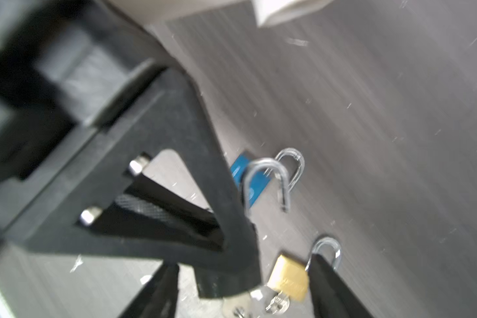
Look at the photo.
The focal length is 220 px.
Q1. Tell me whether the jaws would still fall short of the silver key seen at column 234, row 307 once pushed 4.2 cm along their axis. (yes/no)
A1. Yes

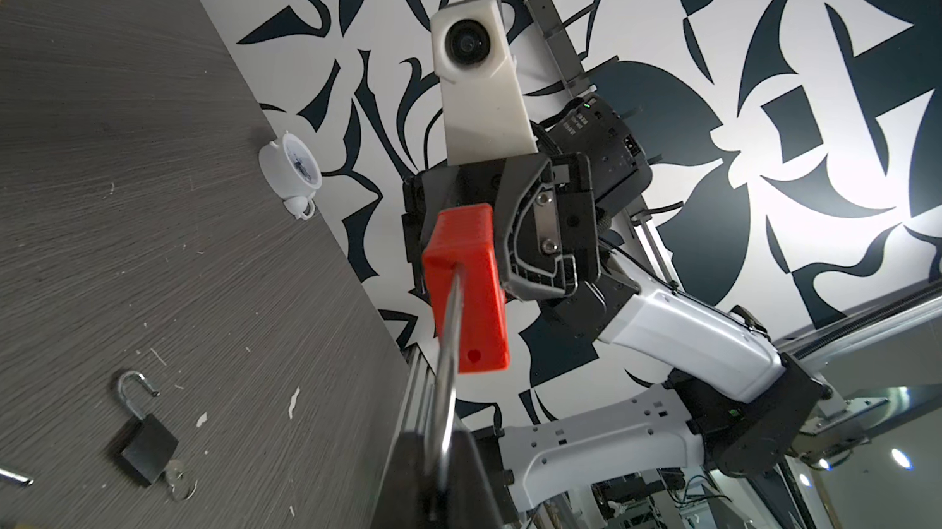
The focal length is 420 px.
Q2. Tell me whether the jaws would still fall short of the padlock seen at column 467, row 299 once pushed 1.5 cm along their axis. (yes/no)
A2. Yes

